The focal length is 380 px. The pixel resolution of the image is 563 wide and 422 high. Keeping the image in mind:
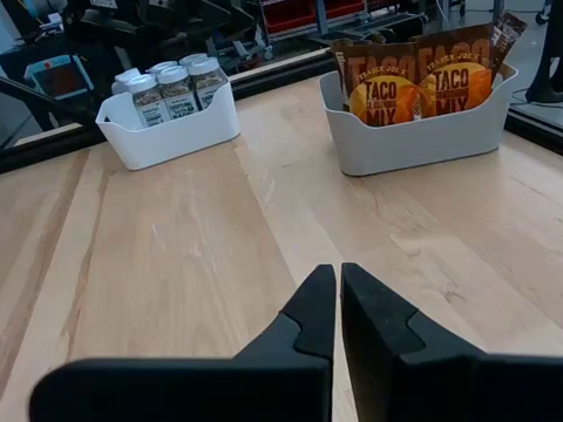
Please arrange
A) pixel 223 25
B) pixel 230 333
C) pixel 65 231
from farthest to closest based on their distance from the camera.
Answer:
pixel 223 25 > pixel 65 231 > pixel 230 333

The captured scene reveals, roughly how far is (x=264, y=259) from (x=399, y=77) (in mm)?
230

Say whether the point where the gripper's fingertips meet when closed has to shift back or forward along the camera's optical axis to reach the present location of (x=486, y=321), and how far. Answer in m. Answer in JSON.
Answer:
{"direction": "forward", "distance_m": 0.136}

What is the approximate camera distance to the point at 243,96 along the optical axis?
73.5cm

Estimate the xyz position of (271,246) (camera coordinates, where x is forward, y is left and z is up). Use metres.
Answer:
(0.359, 0.009, -0.034)

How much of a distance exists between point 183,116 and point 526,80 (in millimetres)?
2718

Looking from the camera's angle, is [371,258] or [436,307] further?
[371,258]

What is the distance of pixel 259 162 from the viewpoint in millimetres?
503

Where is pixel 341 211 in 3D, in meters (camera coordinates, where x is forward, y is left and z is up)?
(0.378, -0.061, -0.001)

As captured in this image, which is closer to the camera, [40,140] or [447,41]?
[447,41]

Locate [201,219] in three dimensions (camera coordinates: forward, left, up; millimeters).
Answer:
(424, 89, -10)

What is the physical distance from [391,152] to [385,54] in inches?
3.91

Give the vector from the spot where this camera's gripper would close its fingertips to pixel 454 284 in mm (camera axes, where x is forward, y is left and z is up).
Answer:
(167, -113, -36)

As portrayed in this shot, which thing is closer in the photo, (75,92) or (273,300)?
(273,300)

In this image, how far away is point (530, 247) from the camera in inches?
11.20

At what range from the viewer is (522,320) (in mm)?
239

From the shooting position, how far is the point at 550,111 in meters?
2.067

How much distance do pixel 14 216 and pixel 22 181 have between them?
0.128 metres

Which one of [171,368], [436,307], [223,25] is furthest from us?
[223,25]

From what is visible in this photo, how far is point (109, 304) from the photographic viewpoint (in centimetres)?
34.6

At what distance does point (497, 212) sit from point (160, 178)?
416 mm

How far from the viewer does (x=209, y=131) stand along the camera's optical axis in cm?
56.7

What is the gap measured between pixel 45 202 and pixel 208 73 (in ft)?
0.977

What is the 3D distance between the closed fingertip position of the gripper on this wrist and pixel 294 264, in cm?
22.6

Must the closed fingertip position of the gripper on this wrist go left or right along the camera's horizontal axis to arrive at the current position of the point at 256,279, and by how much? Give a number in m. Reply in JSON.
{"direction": "left", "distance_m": 0.037}

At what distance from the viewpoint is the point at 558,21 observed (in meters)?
2.013

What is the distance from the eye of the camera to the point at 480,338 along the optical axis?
237 mm
